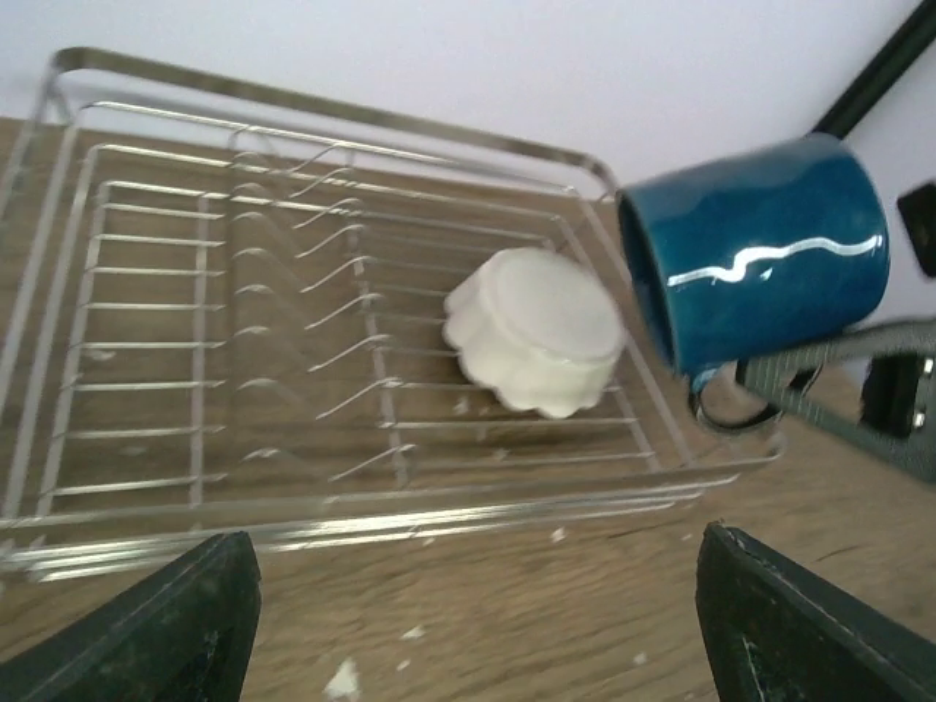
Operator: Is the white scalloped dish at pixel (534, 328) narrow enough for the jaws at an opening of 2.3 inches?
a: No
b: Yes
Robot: a
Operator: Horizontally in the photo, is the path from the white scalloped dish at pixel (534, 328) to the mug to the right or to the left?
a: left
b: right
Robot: b
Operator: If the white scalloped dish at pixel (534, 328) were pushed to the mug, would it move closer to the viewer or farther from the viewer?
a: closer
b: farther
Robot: a
